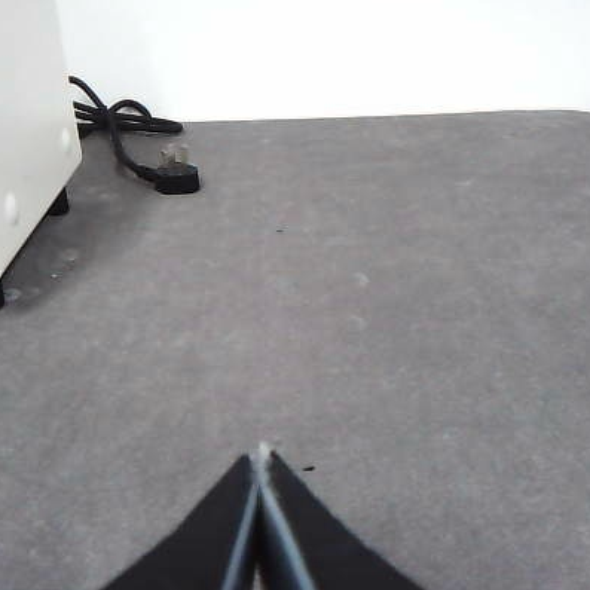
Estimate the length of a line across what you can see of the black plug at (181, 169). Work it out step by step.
Physical size ≈ 3.7 cm
Edges: (155, 169), (198, 169)
Size in pixels = 198 - 155 = 43 px
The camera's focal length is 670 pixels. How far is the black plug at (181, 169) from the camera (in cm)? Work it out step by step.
Distance from the camera = focal length * physical size / size in pixels = 670 * 3.7 / 43 = 57.7 cm
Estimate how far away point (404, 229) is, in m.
0.50
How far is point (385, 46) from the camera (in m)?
0.70
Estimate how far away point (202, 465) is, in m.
0.29
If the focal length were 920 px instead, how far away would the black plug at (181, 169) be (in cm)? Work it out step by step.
Distance from the camera = focal length * physical size / size in pixels = 920 * 3.7 / 43 = 79.2 cm
